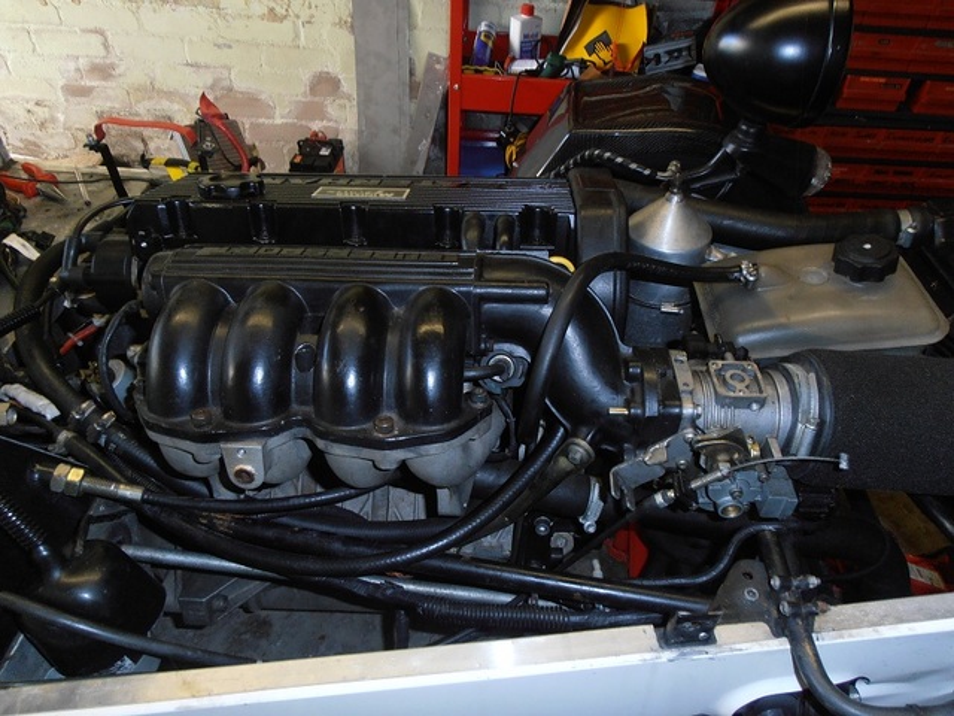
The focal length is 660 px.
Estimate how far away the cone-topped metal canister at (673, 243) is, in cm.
74.8
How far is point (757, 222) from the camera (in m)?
0.733
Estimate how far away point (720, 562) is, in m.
0.599
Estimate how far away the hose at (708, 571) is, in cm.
61.6
